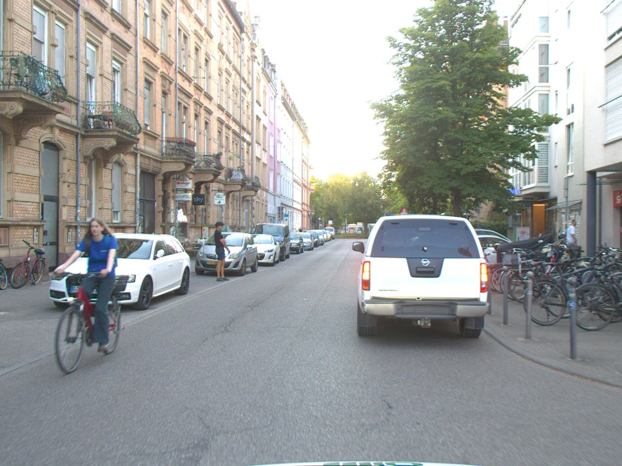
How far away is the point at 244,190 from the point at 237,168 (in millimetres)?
5636

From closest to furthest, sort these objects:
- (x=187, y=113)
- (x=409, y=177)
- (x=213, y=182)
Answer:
(x=409, y=177) → (x=187, y=113) → (x=213, y=182)

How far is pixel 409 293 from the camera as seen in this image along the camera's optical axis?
8388 mm

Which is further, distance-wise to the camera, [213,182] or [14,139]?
[213,182]

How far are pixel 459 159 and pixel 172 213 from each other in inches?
535

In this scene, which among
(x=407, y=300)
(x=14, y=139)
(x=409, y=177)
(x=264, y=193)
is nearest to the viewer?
(x=407, y=300)

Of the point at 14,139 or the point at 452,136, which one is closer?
the point at 14,139

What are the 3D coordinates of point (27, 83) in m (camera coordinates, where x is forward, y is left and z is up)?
(16.94, 7.48, 3.77)

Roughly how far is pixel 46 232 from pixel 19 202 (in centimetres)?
190

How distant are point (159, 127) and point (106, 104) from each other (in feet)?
19.4

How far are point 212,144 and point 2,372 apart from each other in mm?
31936

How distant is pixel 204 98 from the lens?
120ft

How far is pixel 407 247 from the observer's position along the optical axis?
847 cm

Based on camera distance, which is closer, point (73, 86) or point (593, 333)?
point (593, 333)

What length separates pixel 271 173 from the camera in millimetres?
64391

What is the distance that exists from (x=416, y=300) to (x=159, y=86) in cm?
2262

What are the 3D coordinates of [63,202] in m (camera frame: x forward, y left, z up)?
(19.21, 7.43, 0.87)

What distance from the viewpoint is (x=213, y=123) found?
38.5m

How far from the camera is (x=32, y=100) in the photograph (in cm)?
1503

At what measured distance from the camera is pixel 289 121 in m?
80.1

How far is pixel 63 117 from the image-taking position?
19.1m

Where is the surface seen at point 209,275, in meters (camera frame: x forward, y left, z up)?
(21.25, 3.39, -1.37)

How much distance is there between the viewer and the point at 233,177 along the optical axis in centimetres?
4194
